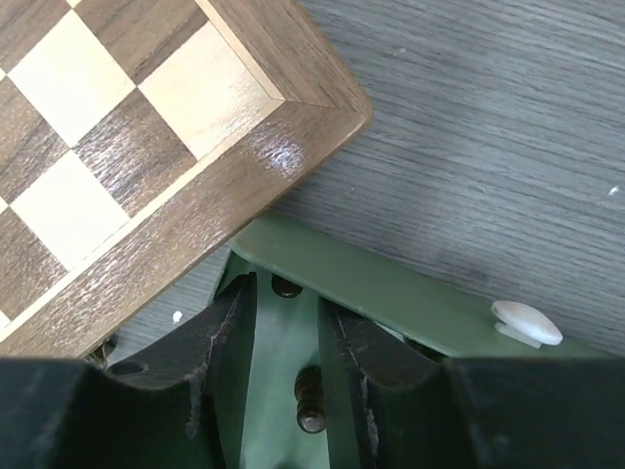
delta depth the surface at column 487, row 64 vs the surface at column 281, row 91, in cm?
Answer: 2.1cm.
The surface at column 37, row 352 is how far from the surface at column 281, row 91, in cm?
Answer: 12.6cm.
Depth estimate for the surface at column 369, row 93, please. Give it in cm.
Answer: 16.2cm.
